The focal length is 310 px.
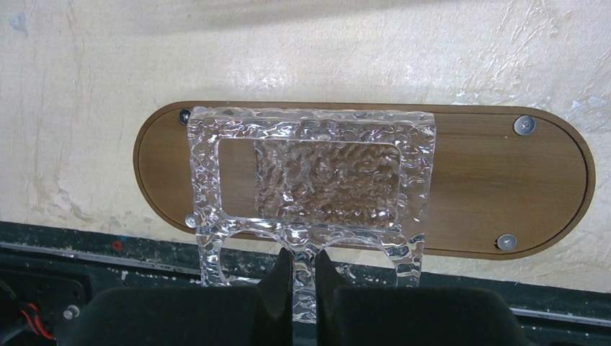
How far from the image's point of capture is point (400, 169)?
4.69 inches

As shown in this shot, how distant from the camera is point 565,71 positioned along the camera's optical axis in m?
0.197

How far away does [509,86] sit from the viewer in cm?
20.5

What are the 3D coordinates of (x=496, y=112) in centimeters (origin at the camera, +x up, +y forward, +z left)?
(3.8, 18.6, -11.1)

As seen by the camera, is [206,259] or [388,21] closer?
[206,259]

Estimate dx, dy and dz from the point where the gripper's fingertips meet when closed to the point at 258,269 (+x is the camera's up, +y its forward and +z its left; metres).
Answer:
(-0.046, 0.130, 0.044)

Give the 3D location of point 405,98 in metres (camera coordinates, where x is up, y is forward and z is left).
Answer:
(0.055, 0.217, -0.066)

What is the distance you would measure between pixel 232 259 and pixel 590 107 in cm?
29.0

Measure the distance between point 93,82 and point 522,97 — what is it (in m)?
0.323

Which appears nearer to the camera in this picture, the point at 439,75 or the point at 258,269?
the point at 439,75

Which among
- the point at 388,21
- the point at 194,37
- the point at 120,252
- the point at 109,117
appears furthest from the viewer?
the point at 120,252

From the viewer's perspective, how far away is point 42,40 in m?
0.252

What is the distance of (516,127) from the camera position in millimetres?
185

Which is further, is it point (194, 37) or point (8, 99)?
point (8, 99)

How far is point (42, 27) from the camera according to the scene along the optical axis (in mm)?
249

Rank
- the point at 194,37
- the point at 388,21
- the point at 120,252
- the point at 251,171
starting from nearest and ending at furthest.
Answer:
the point at 251,171, the point at 388,21, the point at 194,37, the point at 120,252

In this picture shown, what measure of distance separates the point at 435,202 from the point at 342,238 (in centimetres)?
10.3

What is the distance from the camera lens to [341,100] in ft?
0.739

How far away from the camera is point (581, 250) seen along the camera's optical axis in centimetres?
22.4

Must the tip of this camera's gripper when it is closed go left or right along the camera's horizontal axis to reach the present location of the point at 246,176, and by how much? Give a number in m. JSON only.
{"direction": "left", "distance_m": 0.024}

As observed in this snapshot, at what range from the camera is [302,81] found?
22.6 cm

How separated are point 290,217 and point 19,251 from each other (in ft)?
1.160

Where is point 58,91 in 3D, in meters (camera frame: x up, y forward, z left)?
(0.072, 0.261, 0.213)

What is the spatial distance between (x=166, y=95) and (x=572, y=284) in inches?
13.48

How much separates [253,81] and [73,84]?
0.514 ft

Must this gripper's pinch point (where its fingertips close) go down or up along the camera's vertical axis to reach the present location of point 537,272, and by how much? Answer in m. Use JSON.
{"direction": "down", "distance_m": 0.036}

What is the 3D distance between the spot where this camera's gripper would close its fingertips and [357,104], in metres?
0.116
